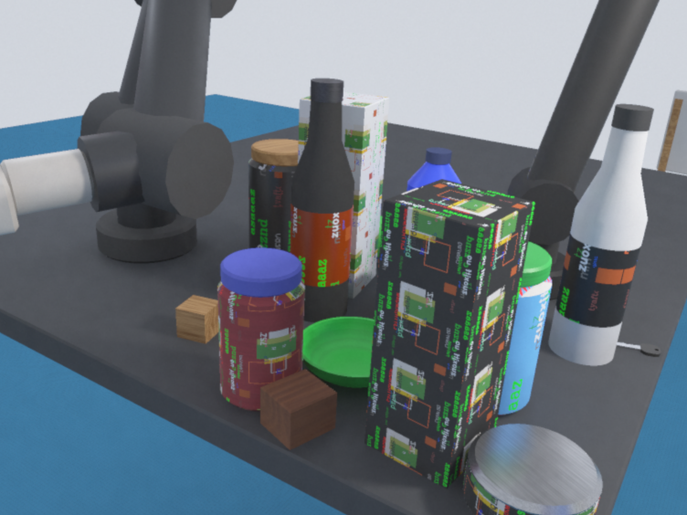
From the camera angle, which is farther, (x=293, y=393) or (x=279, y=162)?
(x=279, y=162)

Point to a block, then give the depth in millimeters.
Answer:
(298,408), 462 millimeters

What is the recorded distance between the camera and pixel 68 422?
179.1 cm

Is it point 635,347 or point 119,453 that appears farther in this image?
point 119,453

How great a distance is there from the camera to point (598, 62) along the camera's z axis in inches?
24.79

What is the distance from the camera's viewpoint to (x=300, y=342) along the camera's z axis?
50.6cm

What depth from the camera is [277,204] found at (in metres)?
0.730

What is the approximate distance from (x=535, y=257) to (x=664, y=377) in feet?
6.355

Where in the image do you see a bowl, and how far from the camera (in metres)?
(340, 350), 0.594 metres

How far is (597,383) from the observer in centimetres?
57.2

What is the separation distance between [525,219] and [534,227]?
0.943ft

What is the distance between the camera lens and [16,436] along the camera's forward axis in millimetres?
1726

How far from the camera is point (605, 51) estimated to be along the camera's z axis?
0.625 metres

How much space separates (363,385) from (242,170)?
0.679 m

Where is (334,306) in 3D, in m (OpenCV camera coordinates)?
(-0.009, 0.048, 0.646)

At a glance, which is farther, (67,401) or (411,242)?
(67,401)

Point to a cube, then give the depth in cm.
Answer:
(197, 319), 59.3 cm

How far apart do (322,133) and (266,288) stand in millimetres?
183

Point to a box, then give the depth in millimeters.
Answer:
(443, 322), 405 millimeters

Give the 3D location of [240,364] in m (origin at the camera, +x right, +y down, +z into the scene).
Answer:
(-0.077, 0.081, 0.491)

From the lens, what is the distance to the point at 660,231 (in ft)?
3.109
